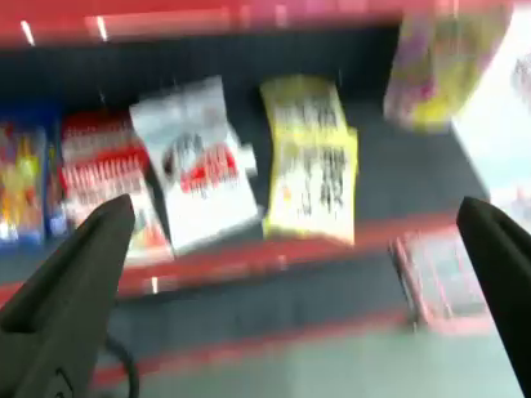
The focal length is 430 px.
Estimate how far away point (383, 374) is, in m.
1.060
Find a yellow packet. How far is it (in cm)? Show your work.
Location: (316, 155)
Edge pixels: (272, 182), (355, 186)
Span in the image = √((355 − 272)² + (186 − 182)²) = 83 px
Physical span ≈ 12.7 cm
Distance from the camera = focal length × physical span / span in the image = 430 × 12.7 / 83 = 65.8 cm
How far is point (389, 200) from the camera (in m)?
0.680
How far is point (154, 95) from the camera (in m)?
0.705
